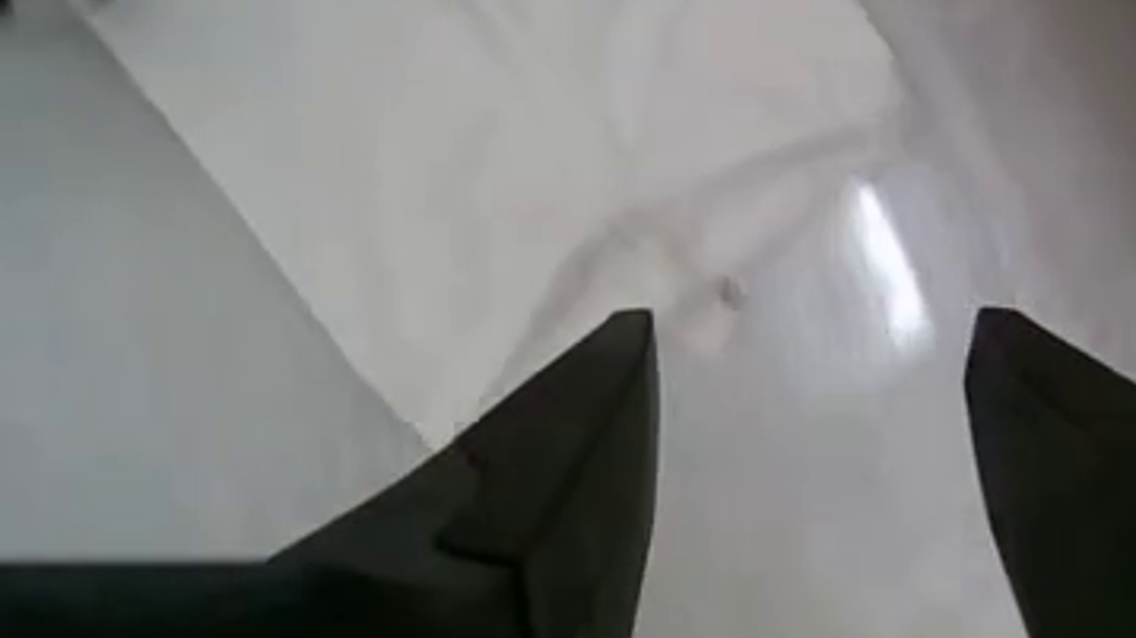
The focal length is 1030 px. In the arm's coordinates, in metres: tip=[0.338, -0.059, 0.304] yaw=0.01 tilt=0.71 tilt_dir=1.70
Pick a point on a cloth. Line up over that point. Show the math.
Cloth: pixel (550, 23)
Where the gripper would land: (815, 501)
Offset right in the picture ≈ -0.111 m
Offset up in the picture ≈ 0.203 m
Picture right, in the arm's axes = (cos(yaw), sin(yaw)) = (cos(0.01), sin(0.01)) = (1.000, 0.010)
Picture up, in the arm's axes = (-sin(yaw), cos(yaw)) = (-0.010, 1.000)
Move = offset right × picture right + offset up × picture up = -0.111 × (1.000, 0.010) + 0.203 × (-0.010, 1.000) = (-0.113, 0.202) m
Goal = tip + move = (0.338, -0.059) + (-0.113, 0.202) = (0.225, 0.143) m
Distance to move = √((-0.113)² + 0.202²) = 0.231 m
Lined up already (within 0.02 m)? 0.231 ≥ 0.02, so no
